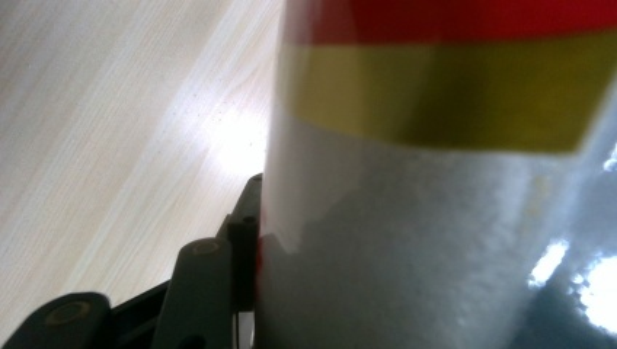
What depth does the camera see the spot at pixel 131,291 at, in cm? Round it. The spot at pixel 131,291 sits about 27 centimetres away.
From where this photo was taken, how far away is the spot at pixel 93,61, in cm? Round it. Close to 16 centimetres.
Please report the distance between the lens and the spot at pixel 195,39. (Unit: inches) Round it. The camera is 8 inches from the spot at pixel 195,39.
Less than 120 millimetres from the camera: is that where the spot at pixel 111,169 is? No
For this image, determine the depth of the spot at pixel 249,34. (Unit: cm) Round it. About 26 centimetres from the camera.
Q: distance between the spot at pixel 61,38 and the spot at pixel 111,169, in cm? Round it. Close to 8 centimetres.
